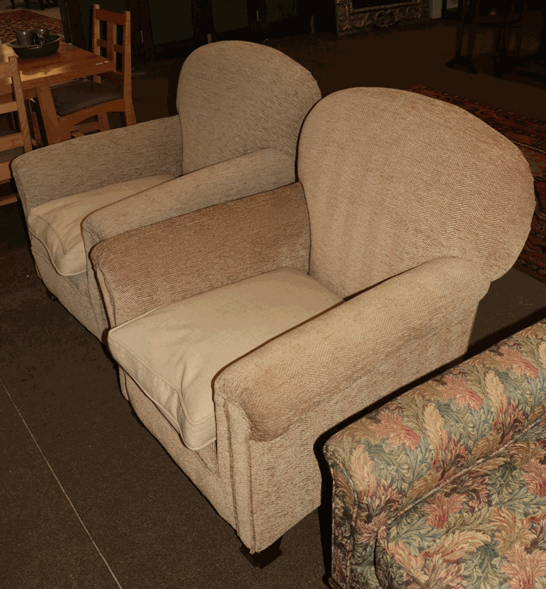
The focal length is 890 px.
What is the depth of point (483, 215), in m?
2.038
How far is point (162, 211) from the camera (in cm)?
248.6
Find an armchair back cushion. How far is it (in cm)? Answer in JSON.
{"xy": [408, 188], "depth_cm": 217.0}
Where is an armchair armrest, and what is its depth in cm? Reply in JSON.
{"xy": [357, 348], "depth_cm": 189.0}
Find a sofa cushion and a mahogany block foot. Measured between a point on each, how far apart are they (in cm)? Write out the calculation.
Sofa cushion: at (210, 341), depth ≈ 211.7 cm
Mahogany block foot: at (263, 555), depth ≈ 219.8 cm
Offset in the image plane ≈ 54.7 cm
Depth offset = 219.8 - 211.7 = 8.1 cm
Total distance = √(offset in the image plane² + depth offset²) = √(54.7² + 8.1²) = 55.3 cm
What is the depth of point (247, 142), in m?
2.754
